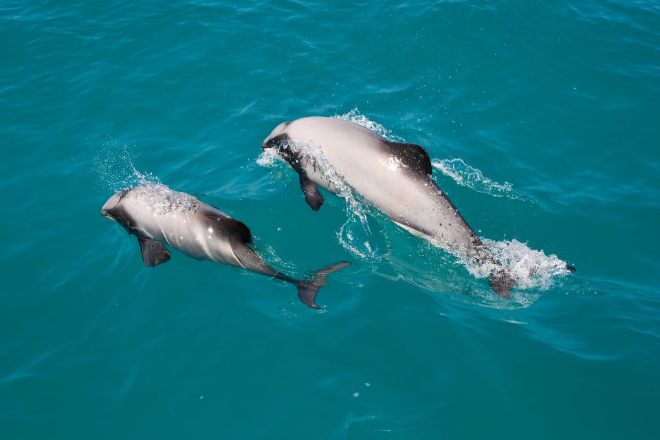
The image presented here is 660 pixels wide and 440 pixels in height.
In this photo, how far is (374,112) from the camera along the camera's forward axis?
52.5ft

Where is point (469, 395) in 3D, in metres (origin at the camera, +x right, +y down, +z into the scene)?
(2.28, 2.86, 9.02)

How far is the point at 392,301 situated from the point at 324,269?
1.54 meters

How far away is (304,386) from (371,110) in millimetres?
9198

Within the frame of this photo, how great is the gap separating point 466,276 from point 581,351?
2.60 m

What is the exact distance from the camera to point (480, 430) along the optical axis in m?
8.52

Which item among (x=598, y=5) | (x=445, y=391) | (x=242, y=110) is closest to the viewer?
(x=445, y=391)

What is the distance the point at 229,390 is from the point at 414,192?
571cm

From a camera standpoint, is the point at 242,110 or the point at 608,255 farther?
the point at 242,110

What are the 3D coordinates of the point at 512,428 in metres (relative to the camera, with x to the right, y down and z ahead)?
(2.82, 3.23, 8.55)

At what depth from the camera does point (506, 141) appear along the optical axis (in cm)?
1506

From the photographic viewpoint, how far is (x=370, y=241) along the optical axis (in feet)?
39.8

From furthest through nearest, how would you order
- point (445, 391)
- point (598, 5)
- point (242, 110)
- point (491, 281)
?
point (598, 5) > point (242, 110) > point (491, 281) > point (445, 391)

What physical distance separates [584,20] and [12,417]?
19405 millimetres

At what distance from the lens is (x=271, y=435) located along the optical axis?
8.66 meters

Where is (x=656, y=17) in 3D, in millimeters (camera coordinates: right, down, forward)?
(11126, -6906, 18875)

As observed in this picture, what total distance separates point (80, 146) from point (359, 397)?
35.7 feet

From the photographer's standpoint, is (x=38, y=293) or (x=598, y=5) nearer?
(x=38, y=293)

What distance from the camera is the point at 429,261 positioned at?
38.7 feet

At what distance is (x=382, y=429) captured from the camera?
8516mm

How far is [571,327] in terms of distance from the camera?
10281mm

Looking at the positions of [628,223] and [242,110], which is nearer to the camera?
[628,223]

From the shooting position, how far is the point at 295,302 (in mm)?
10914
